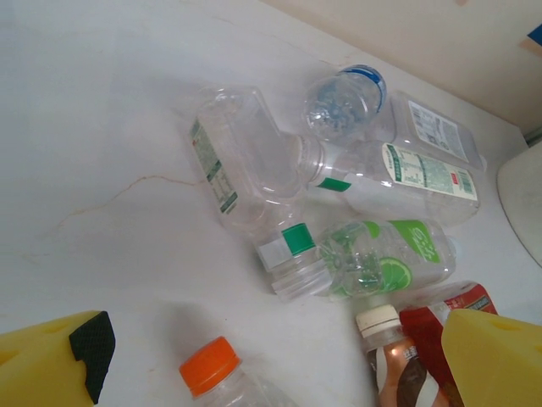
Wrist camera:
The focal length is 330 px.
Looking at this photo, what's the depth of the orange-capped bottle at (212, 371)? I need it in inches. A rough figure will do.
The camera is 7in from the orange-capped bottle at (212, 371).

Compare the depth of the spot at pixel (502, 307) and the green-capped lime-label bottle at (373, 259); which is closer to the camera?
The green-capped lime-label bottle at (373, 259), I think.

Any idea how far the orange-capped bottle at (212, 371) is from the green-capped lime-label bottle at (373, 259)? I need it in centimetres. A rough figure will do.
About 13cm apart.

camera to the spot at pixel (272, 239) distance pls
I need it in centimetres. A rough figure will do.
Its depth is about 23cm.

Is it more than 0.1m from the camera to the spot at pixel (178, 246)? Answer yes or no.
yes

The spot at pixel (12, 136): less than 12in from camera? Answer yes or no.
yes

